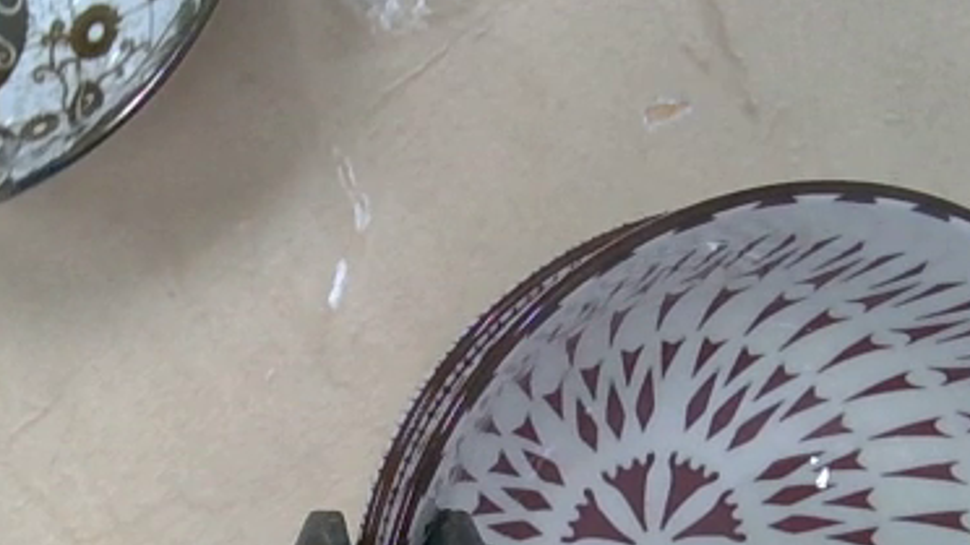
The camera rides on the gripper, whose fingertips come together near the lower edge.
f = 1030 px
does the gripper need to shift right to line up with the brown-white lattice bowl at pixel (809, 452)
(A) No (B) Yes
B
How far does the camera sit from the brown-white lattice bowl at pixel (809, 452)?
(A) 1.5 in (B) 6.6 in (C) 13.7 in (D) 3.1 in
B
